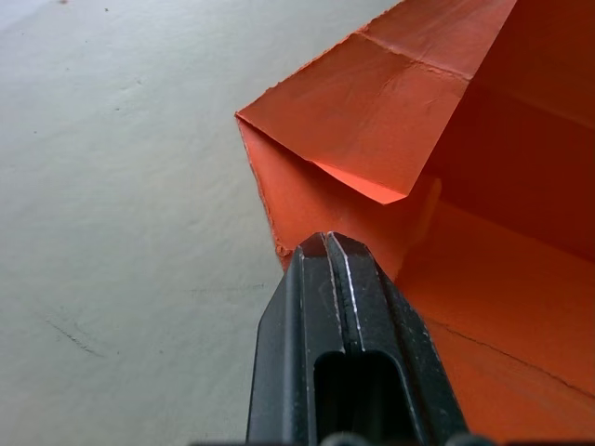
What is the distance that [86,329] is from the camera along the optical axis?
0.093 meters

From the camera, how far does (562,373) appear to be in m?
0.089

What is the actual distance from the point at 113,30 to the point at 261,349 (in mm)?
160

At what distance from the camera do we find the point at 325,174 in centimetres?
11.9

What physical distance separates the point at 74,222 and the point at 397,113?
0.106 metres

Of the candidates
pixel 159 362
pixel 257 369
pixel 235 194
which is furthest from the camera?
pixel 235 194

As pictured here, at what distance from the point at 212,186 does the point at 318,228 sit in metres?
0.038

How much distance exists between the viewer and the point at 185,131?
0.130 metres

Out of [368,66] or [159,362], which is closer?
[159,362]

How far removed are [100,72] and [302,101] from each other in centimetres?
8.4

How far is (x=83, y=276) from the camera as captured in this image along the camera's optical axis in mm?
101

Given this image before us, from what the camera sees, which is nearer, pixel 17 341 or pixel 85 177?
pixel 17 341

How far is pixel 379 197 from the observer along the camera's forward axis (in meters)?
0.110

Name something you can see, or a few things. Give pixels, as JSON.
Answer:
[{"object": "paper", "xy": [445, 139]}]

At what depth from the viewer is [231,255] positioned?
0.106 metres

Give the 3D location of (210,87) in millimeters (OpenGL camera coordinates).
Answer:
(-34, 52, -141)

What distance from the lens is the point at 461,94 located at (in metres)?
0.108

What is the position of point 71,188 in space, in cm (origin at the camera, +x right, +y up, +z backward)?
(-7.3, 1.1, -11.6)
